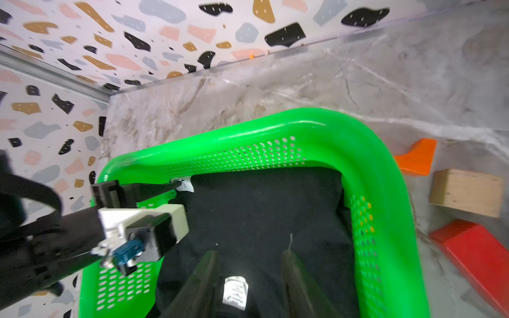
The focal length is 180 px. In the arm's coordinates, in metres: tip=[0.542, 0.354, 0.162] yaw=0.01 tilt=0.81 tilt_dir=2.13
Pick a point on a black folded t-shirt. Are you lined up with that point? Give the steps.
Black folded t-shirt: pixel (261, 214)
Where the gripper would land if lowered vertically: (299, 230)
Error right in the picture ≈ -0.043 m
Error up in the picture ≈ 0.012 m
Picture right, in the arm's axes = (cos(yaw), sin(yaw)) = (cos(0.01), sin(0.01)) = (1.000, 0.010)
Picture up, in the arm's axes = (-sin(yaw), cos(yaw)) = (-0.010, 1.000)
Move = error right × picture right + error up × picture up = -0.043 × (1.000, 0.010) + 0.012 × (-0.010, 1.000) = (-0.043, 0.012) m
Target = tip + move = (0.542, 0.354) + (-0.043, 0.012) = (0.499, 0.366) m
Distance to move = √((-0.043)² + 0.012²) = 0.045 m
Lined up (within 0.02 m)? 0.045 ≥ 0.02, so no
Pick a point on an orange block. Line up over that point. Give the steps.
Orange block: pixel (416, 159)
Where the gripper would land if lowered vertically: (299, 230)
Error right in the picture ≈ 0.101 m
Error up in the picture ≈ 0.062 m
Picture right, in the arm's axes = (cos(yaw), sin(yaw)) = (cos(0.01), sin(0.01)) = (1.000, 0.010)
Picture up, in the arm's axes = (-sin(yaw), cos(yaw)) = (-0.010, 1.000)
Move = error right × picture right + error up × picture up = 0.101 × (1.000, 0.010) + 0.062 × (-0.010, 1.000) = (0.100, 0.063) m
Target = tip + move = (0.542, 0.354) + (0.100, 0.063) = (0.642, 0.417) m
Distance to move = √(0.100² + 0.063²) = 0.118 m
Lined up already (within 0.02 m)? 0.118 ≥ 0.02, so no
